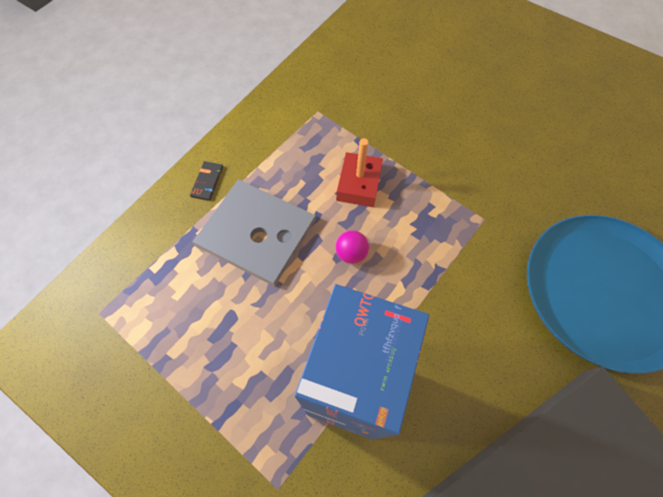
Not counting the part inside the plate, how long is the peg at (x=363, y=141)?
6.4 centimetres
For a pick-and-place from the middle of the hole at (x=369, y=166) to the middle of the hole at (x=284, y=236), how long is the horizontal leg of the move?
14.3 centimetres
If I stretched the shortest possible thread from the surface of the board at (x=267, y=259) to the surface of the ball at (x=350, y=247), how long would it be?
4.2 centimetres
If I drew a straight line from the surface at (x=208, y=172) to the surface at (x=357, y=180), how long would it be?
19.7 centimetres
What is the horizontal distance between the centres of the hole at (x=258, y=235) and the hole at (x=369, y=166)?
16.6 centimetres
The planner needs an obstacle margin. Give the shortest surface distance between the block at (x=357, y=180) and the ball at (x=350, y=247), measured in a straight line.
5.0 centimetres
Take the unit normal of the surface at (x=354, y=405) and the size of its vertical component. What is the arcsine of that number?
90 deg
